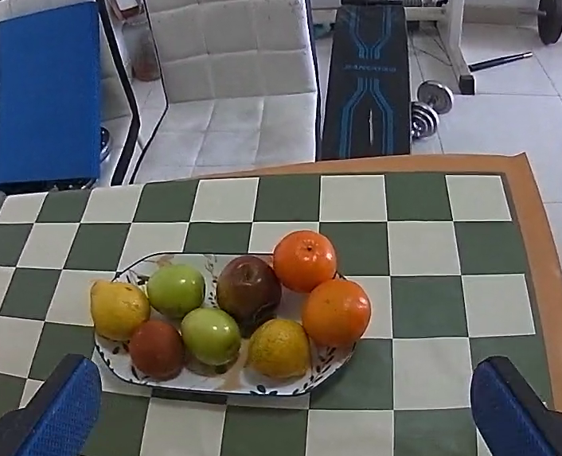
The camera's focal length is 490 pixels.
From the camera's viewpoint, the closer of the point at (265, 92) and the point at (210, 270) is the point at (210, 270).
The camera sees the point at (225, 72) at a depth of 119.5 cm.
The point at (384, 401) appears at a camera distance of 43.7 cm.
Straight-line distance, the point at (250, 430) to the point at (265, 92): 95.3 cm.
